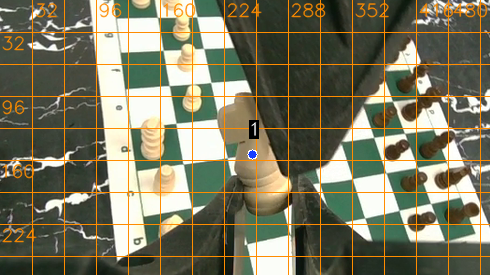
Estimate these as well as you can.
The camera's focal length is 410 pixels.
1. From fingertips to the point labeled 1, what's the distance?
2.9 cm
